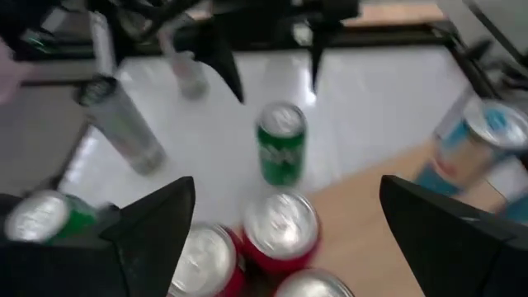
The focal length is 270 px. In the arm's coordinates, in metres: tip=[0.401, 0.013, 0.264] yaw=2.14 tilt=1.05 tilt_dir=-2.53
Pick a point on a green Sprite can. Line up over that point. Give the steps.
Green Sprite can: at (52, 214)
Going straight down, the gripper lands at: (289, 266)
Gap right in the picture ≈ -0.236 m
Gap up in the picture ≈ 0.062 m
Picture right, in the arm's axes = (cos(yaw), sin(yaw)) = (cos(2.14), sin(2.14)) = (-0.539, 0.842)
Picture up, in the arm's axes = (-sin(yaw), cos(yaw)) = (-0.842, -0.539)
Move = gap right * picture right + gap up * picture up = -0.236 * (-0.539, 0.842) + 0.062 * (-0.842, -0.539) = (0.075, -0.232) m
Goal = tip + move = (0.401, 0.013) + (0.075, -0.232) = (0.476, -0.219) m
Distance to move = sqrt(0.075^2 + (-0.232)^2) = 0.244 m
Already lined up (within 0.02 m)? 0.244 >= 0.02, so no
